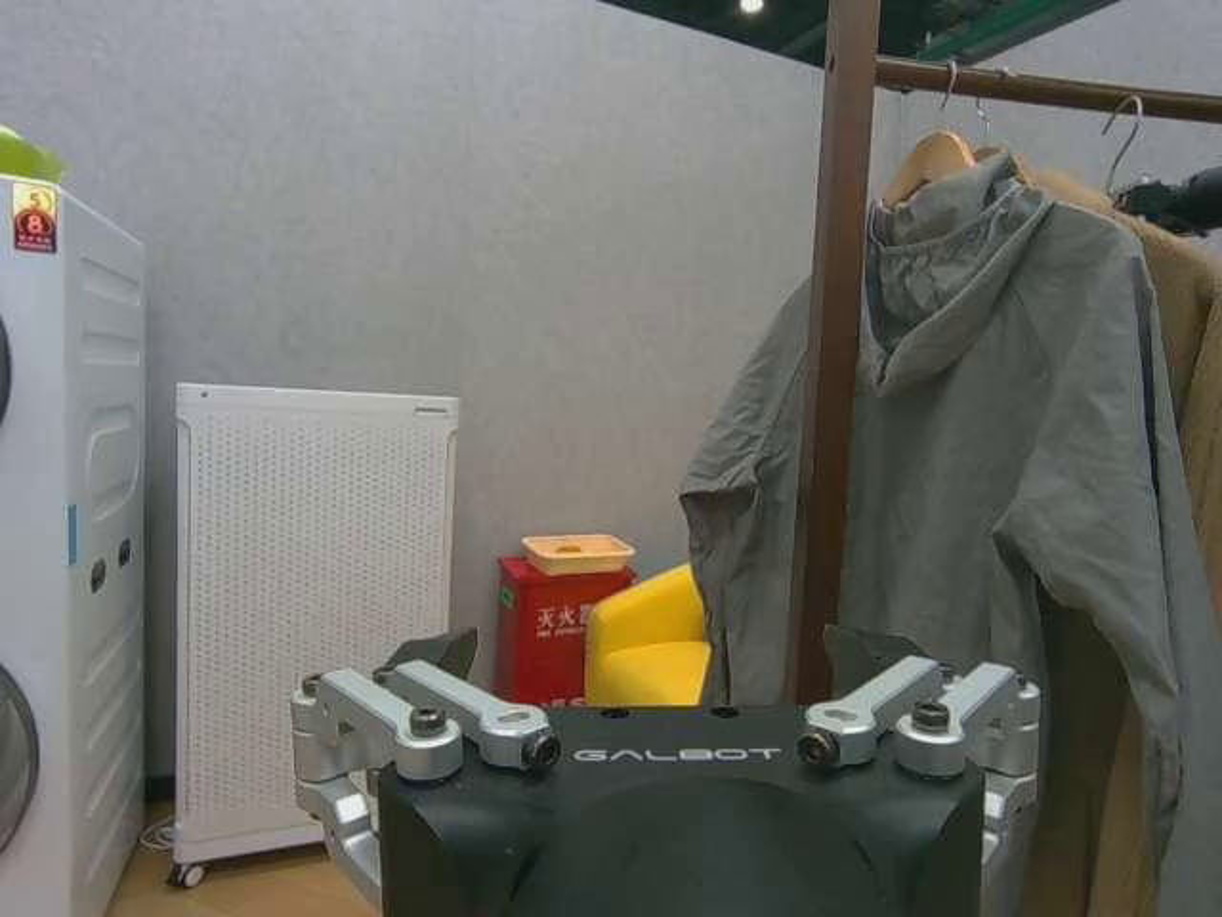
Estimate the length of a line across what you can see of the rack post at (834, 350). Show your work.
True size ≈ 4.0 cm
Edges: (808, 349), (856, 352)
Size in the image = √((856 − 808)² + (352 − 349)²) = 48 px
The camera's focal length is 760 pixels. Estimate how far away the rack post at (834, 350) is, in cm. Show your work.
Distance from the camera = focal length × true size ÷ size in the image = 760 × 4.0 ÷ 48 = 63.3 cm
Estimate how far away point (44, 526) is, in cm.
119.0
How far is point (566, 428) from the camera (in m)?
2.244
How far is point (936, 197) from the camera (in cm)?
60.8
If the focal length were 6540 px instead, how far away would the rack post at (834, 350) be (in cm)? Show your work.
Distance from the camera = focal length × true size ÷ size in the image = 6540 × 4.0 ÷ 48 = 545.0 cm
